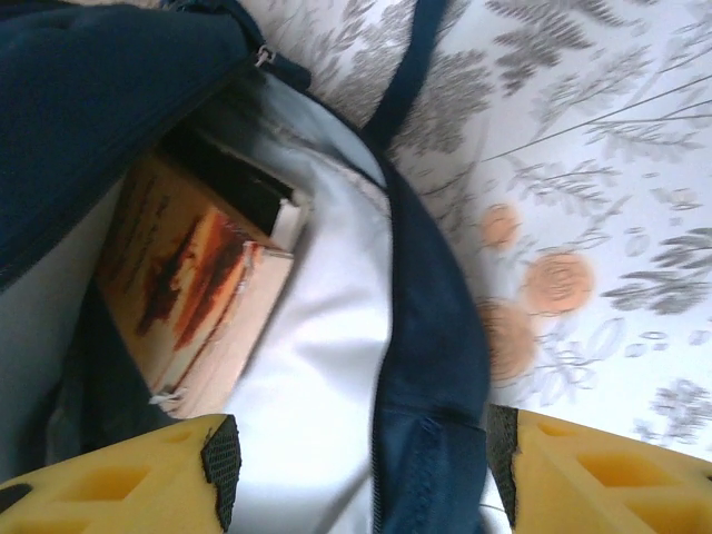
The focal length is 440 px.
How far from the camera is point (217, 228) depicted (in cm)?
22.6

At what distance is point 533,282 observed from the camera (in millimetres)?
199

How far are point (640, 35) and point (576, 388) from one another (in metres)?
0.15

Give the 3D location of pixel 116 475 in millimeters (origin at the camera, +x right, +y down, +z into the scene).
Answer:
(-40, 34, 71)

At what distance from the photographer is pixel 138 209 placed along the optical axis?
0.26 metres

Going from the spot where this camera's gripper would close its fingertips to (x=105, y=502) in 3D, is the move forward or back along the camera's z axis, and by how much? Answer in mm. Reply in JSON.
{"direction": "back", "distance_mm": 34}

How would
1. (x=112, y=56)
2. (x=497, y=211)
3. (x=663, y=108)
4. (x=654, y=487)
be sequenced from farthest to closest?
(x=497, y=211) > (x=663, y=108) > (x=112, y=56) > (x=654, y=487)

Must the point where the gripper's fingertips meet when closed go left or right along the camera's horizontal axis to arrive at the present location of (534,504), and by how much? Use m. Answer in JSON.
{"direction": "right", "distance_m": 0.029}

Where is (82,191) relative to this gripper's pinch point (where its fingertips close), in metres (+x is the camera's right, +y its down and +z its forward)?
(-0.087, -0.059, 0.041)

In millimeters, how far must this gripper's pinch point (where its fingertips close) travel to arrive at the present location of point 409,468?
86

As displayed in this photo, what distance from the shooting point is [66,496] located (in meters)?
0.06

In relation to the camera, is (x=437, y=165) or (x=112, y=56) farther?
(x=437, y=165)

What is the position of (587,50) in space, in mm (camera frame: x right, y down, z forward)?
(101, -96, 190)

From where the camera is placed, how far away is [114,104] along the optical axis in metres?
0.14

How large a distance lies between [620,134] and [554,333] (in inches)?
3.50

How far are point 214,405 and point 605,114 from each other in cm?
24.5

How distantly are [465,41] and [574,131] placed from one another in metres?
0.08

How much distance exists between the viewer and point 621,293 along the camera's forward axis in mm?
177

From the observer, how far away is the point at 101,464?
70 mm

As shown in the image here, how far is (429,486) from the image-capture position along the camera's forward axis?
0.17 metres

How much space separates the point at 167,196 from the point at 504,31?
7.93 inches

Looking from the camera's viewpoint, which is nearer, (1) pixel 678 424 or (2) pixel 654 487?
(2) pixel 654 487

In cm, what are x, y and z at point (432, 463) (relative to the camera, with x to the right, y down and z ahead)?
(2.8, 7.5, 16.5)

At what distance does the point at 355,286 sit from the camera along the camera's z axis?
0.23 metres

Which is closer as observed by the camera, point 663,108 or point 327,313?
point 663,108

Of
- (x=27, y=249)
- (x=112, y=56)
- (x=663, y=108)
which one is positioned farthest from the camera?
(x=663, y=108)

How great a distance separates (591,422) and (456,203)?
0.386 feet
